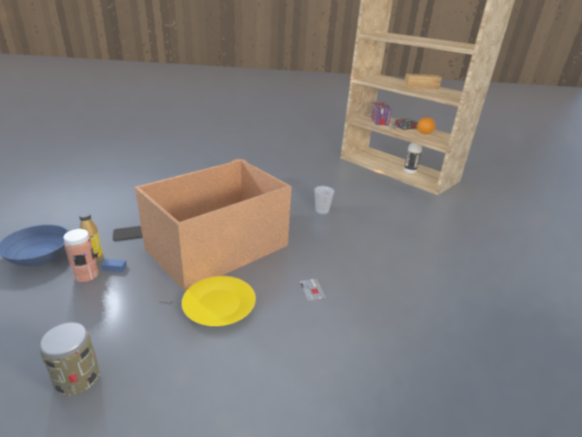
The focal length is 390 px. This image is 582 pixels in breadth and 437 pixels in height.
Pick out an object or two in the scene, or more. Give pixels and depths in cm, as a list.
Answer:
- cup (323, 198): 147.1 cm
- plate (218, 301): 105.7 cm
- jar (80, 255): 104.9 cm

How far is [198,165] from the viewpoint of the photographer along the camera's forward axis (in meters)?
1.848

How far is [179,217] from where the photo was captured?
127.8 cm

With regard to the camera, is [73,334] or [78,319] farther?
[78,319]

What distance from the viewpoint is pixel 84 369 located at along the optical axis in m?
0.784

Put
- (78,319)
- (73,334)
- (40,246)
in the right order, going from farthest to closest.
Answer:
(40,246) → (78,319) → (73,334)

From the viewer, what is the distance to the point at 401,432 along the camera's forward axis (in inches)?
30.47

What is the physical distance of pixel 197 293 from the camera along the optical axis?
1.070 m

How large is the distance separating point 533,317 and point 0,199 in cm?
183.2

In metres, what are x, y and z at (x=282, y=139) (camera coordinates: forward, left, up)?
(2.235, 0.051, 0.454)

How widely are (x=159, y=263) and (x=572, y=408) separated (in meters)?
1.090

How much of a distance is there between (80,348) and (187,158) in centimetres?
127.6

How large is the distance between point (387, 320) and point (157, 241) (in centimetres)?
68.2

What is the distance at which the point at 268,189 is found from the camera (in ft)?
4.218

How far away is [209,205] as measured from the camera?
4.394 feet

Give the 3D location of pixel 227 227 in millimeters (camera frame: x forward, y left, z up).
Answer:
(1092, 180, -25)

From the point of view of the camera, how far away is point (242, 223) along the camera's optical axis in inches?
44.35

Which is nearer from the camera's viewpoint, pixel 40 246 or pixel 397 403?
pixel 397 403
